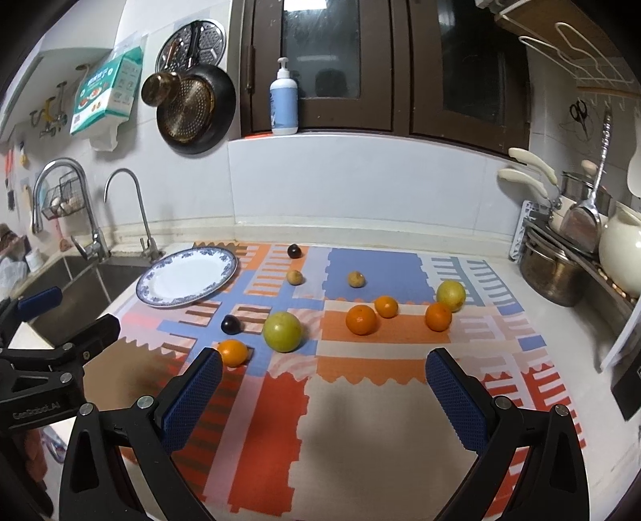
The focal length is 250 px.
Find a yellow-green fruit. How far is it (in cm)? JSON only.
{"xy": [450, 291], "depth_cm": 33.6}
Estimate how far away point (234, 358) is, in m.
0.257
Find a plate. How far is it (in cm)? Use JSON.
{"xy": [188, 275], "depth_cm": 43.4}
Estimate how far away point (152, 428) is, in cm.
5.1
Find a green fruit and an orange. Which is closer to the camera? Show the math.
Green fruit: pixel (281, 330), depth ≈ 27.6 cm
Orange: pixel (361, 317), depth ≈ 30.6 cm
Compare the depths: 27.6 < 30.6
Closer: green fruit
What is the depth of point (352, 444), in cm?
19.0
